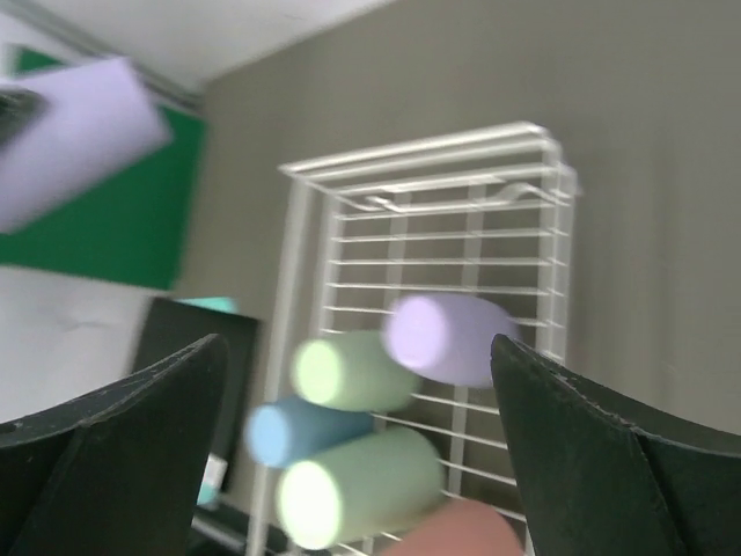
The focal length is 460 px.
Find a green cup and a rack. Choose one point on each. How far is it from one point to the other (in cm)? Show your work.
Green cup: at (376, 483), depth ≈ 34.0 cm
Rack: at (467, 213), depth ≈ 48.5 cm
Gap in the image plane ≈ 24.5 cm
Depth gap = 48.5 - 34.0 = 14.5 cm
Total distance = √(gap in the image plane² + depth gap²) = √(24.5² + 14.5²) = 28.5 cm
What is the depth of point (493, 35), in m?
0.503
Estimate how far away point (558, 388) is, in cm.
9.8
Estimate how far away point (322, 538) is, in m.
0.310
